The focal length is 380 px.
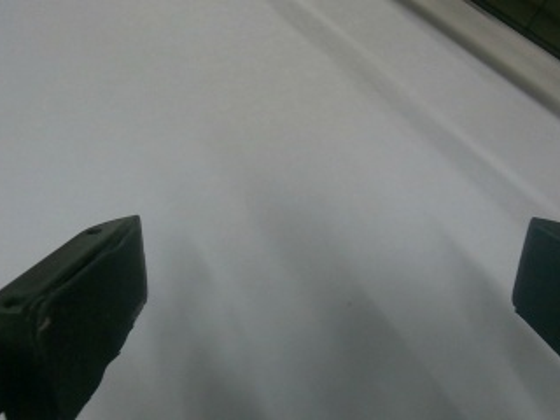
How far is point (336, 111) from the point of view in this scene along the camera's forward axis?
0.174 meters

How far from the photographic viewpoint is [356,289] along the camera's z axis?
130mm

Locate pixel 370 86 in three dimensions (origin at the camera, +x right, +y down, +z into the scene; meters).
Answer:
(0.044, -0.060, 0.183)

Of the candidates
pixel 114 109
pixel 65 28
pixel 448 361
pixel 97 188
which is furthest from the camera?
pixel 65 28

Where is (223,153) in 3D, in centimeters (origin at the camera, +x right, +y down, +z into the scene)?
(-2.3, -2.3, 15.7)

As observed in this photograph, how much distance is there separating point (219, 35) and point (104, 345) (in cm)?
17.0

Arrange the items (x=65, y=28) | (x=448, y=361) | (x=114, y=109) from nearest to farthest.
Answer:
(x=448, y=361), (x=114, y=109), (x=65, y=28)

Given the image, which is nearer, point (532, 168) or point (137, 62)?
point (532, 168)

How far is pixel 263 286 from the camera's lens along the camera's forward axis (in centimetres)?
12.9

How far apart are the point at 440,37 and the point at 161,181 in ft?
0.559

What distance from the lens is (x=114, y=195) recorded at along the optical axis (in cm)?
14.4

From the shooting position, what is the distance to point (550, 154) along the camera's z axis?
167 mm

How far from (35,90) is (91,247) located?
0.134 metres

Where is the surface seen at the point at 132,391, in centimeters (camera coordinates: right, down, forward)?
(-4.3, 5.2, 11.1)

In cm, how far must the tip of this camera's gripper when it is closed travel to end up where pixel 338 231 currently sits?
3.1

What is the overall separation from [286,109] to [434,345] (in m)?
0.113

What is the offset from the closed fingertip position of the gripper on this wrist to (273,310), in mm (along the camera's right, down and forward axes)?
(-14, 27, 13)

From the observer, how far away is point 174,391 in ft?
0.364

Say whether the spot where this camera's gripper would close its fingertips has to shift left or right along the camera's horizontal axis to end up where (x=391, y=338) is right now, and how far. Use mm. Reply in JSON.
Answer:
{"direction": "right", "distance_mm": 24}

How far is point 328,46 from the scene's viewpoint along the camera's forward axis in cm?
19.7

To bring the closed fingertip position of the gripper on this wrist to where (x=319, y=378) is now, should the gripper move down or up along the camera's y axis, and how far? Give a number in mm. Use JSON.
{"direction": "down", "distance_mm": 45}

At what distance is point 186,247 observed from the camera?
135 millimetres

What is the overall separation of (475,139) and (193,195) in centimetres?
12.7

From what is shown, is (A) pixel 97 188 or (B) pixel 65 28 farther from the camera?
(B) pixel 65 28

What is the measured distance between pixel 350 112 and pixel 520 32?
127 millimetres

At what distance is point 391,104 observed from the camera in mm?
178

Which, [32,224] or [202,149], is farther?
[202,149]
